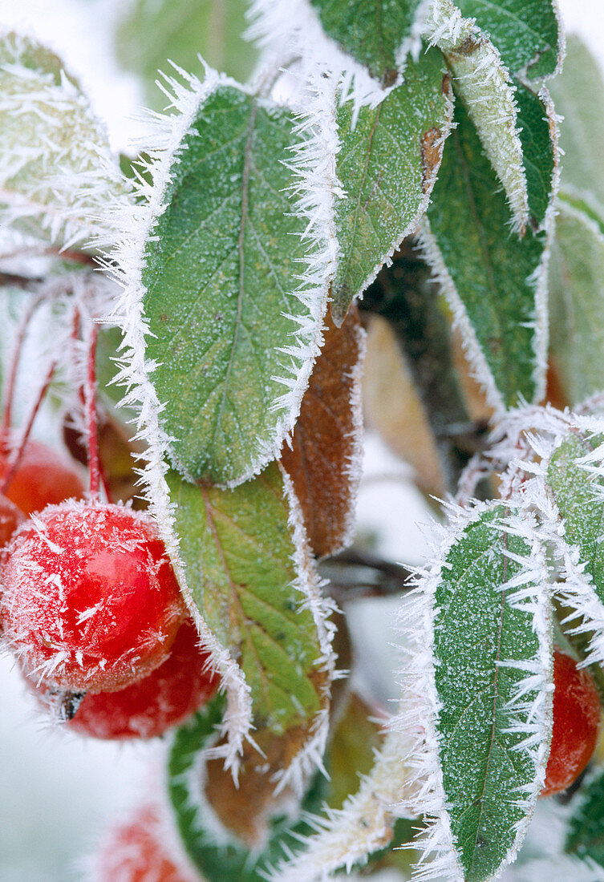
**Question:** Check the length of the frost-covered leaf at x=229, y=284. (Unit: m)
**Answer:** It measures roughly 0.036 m.

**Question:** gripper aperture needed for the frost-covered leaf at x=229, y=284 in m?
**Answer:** It measures about 0.018 m.

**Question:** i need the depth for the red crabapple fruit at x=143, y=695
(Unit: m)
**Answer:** The depth is 0.121 m.

